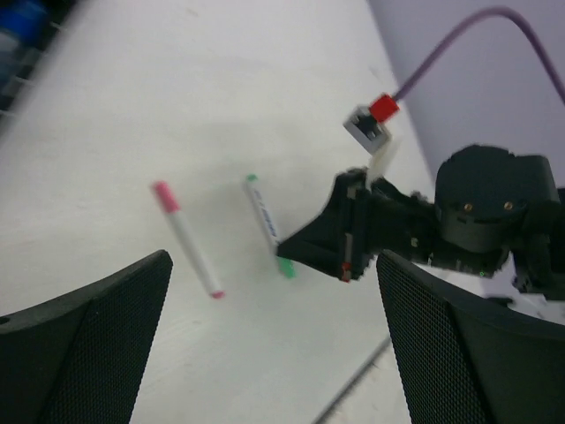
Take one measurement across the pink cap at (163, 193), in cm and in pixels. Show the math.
Real size ≈ 3.0 cm
Edge pixels: (158, 182), (173, 212)
Apparent size = √((173 − 158)² + (212 − 182)²) = 34 px
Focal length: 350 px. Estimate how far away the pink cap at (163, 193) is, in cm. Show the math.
Distance from the camera = focal length × real size ÷ apparent size = 350 × 3.0 ÷ 34 = 30.9 cm
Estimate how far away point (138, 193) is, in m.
0.304
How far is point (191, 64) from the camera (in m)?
0.382
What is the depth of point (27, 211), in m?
0.244
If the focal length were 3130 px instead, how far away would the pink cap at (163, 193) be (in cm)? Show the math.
Distance from the camera = focal length × real size ÷ apparent size = 3130 × 3.0 ÷ 34 = 276.2 cm
